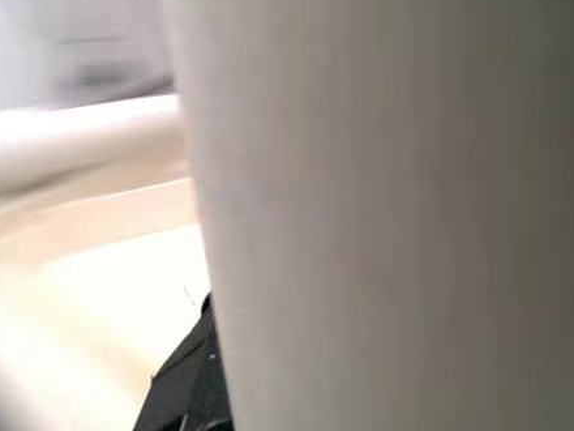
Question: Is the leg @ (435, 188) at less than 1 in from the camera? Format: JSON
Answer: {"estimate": false}

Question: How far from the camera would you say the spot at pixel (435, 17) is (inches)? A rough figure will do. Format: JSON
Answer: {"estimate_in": 2}

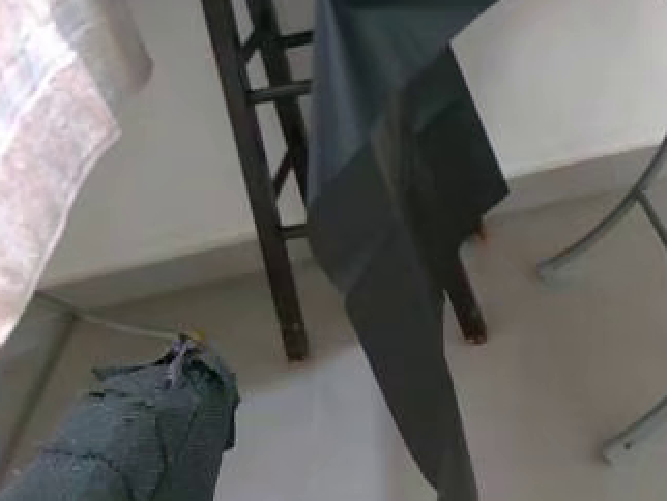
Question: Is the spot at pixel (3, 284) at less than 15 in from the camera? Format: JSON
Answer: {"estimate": false}

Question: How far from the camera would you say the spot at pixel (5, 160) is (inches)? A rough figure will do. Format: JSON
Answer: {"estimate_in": 30}

